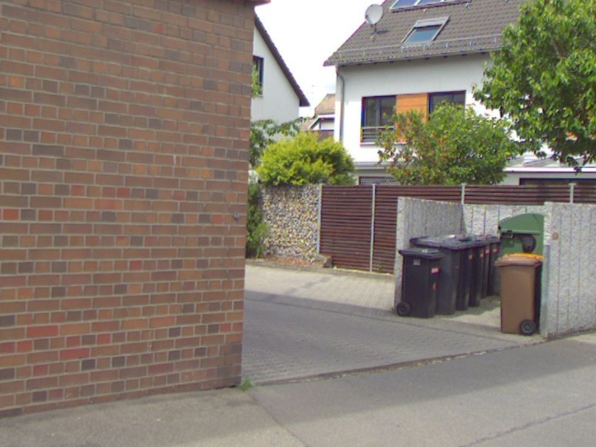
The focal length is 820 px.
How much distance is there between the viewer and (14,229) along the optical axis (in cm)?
511

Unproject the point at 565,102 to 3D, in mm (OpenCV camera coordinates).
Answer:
(4575, -2019, 15008)

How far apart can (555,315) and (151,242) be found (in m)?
6.36

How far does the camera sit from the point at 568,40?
1582cm

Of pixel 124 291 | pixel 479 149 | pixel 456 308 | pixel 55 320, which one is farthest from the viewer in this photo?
pixel 479 149

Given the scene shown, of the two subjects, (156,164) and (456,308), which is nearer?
(156,164)

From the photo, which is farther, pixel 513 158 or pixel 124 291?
pixel 513 158

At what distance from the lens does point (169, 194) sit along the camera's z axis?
6.00m

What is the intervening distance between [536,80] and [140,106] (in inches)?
435

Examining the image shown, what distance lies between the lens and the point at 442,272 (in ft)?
39.2

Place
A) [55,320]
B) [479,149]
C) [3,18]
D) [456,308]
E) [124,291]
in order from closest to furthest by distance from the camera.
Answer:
[3,18], [55,320], [124,291], [456,308], [479,149]

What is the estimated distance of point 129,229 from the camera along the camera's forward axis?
18.8 ft

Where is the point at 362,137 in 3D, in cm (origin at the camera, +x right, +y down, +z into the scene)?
(228, -306, 3083)

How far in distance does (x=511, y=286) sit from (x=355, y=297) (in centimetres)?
323

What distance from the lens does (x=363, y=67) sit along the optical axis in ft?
101

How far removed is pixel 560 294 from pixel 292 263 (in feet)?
29.3

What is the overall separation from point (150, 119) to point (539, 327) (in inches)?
251

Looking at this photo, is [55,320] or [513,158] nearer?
[55,320]

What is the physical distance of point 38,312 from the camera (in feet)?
17.1

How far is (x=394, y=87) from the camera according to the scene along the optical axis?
30158 mm

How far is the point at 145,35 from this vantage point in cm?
580

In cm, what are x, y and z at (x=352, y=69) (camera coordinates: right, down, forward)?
(193, -551, 3105)

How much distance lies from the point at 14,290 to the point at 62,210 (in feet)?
1.99
